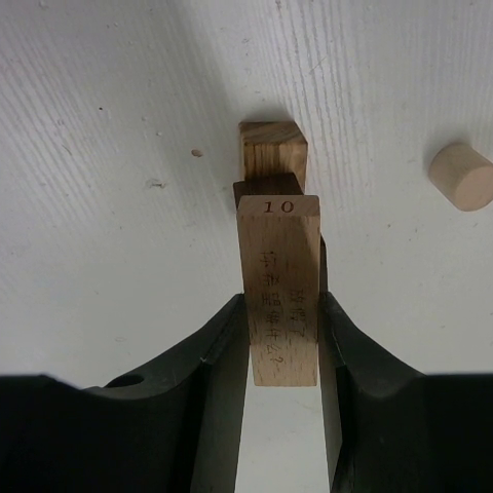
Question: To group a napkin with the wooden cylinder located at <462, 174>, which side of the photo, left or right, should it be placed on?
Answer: right

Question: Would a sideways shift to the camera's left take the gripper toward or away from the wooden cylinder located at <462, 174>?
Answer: away from

